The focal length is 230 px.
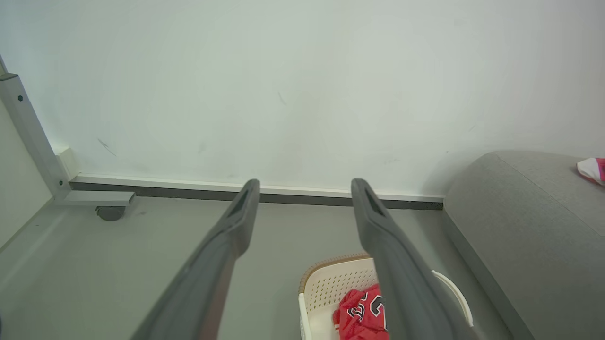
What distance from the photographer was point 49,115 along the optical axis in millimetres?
556

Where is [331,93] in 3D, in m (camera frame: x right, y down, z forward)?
(0.077, -0.183, 0.599)

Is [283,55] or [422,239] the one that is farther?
[422,239]

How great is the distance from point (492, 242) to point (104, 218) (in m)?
1.00

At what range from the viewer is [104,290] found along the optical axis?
475 millimetres

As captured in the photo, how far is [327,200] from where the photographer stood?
801 mm

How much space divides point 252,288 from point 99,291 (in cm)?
32.6

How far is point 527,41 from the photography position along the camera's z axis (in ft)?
1.85

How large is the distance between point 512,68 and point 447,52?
0.21 m

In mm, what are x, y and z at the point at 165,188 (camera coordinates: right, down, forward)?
(-415, 74, 699)

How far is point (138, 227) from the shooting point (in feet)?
2.04

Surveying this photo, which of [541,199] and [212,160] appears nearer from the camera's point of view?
[541,199]

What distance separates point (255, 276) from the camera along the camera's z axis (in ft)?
1.82

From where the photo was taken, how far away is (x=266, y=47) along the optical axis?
526 mm

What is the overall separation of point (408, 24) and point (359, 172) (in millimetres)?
421

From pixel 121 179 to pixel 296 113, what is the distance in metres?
0.55

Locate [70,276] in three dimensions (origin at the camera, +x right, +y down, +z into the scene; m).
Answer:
(-0.517, 0.251, 0.486)

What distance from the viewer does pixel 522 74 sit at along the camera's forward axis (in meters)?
0.61

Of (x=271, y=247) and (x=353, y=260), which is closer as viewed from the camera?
(x=353, y=260)

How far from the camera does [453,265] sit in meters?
0.65

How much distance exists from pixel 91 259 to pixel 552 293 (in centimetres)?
98.1
